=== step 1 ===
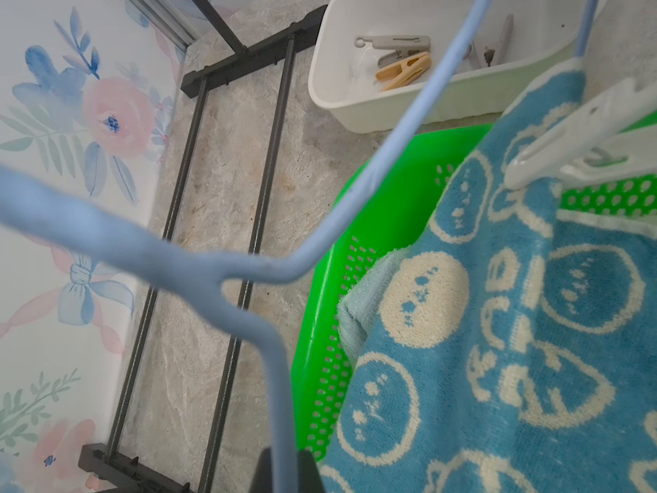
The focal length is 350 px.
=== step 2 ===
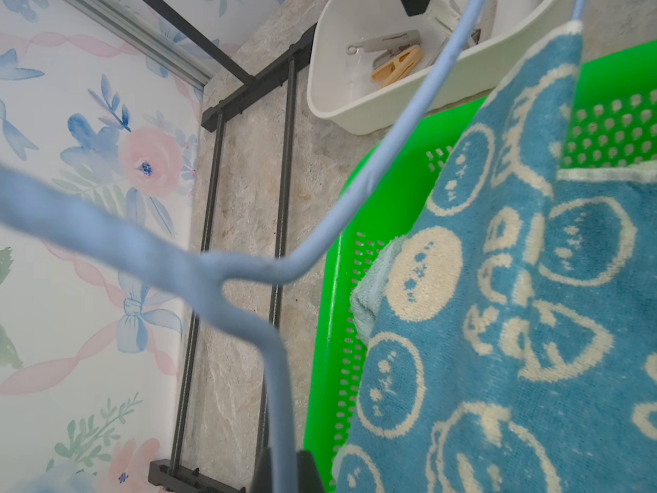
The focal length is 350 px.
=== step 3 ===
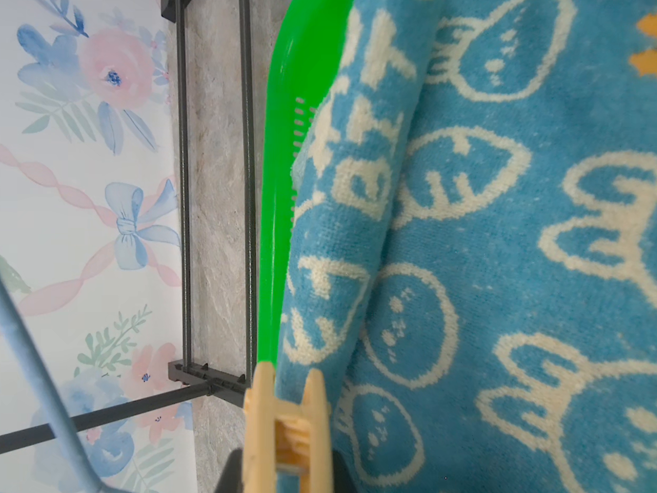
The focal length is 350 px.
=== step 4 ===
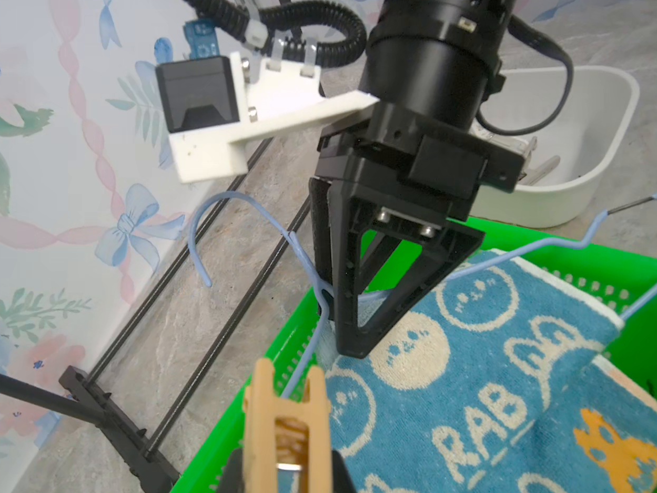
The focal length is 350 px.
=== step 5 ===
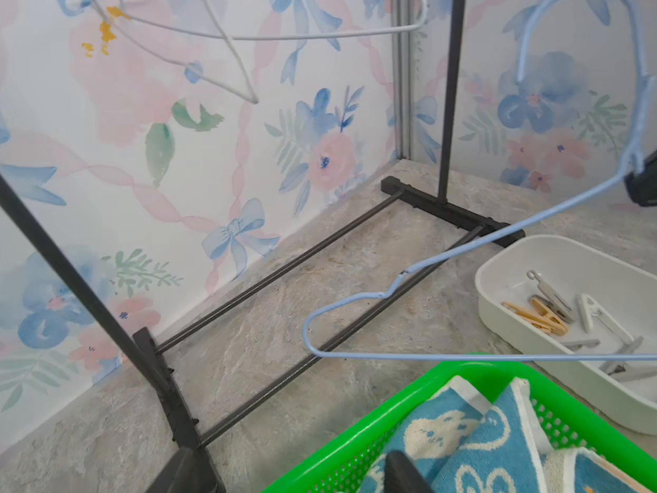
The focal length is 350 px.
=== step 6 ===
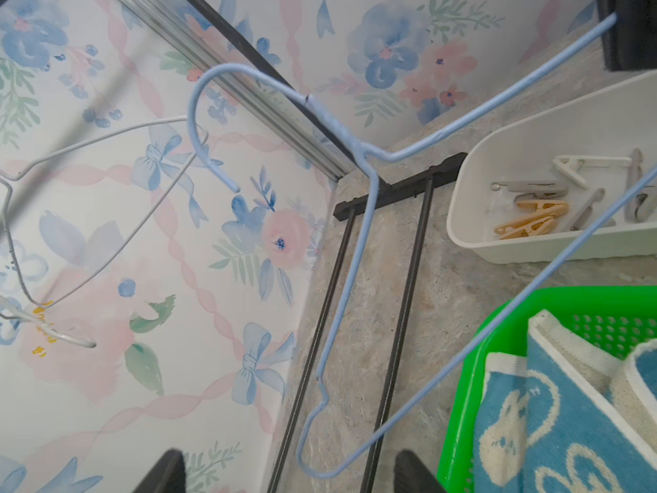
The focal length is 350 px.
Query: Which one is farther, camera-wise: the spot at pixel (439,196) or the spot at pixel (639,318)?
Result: the spot at pixel (439,196)
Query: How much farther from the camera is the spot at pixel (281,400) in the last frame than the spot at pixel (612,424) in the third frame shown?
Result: 56.1 centimeters
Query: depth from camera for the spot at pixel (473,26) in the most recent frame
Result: roughly 64.1 centimeters
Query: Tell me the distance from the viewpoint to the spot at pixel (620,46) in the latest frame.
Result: roughly 16.1 centimeters
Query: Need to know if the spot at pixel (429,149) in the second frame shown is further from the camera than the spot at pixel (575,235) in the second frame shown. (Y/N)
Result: Y
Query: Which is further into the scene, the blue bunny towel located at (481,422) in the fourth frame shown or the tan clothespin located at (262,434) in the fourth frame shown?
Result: the blue bunny towel
